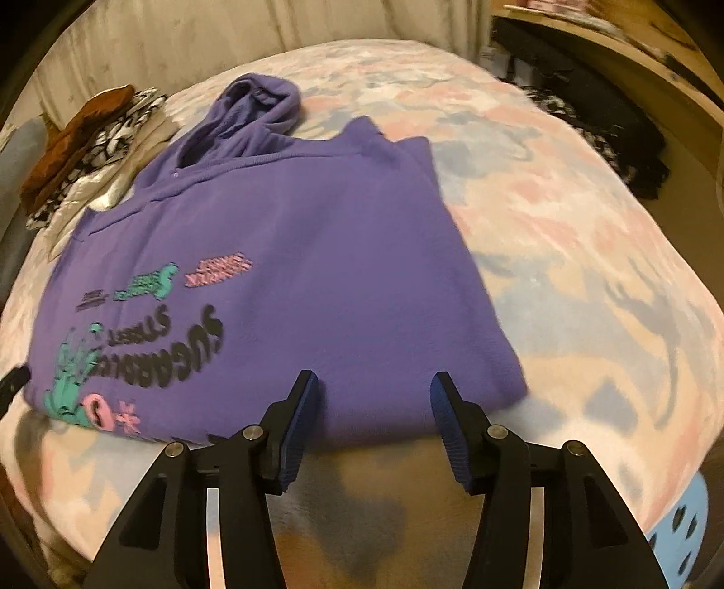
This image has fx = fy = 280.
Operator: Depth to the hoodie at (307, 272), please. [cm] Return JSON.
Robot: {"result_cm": 16.0}
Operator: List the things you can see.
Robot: Purple hoodie, patterned bedding, pile of fabric, pale curtain, black gripper fingers, light blue object with dark spots
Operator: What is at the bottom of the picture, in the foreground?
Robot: Two black gripper fingers
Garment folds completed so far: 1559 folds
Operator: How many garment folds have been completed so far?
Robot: 1559 folds
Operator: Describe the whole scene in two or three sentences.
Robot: A purple garment with printed lettering and colorful graphics is partly folded on a surface covered in pastel patterned fabric. More fabric is piled at the far left, and a pale curtain hangs behind. The two black fingers of a gripper reach in from the bottom.
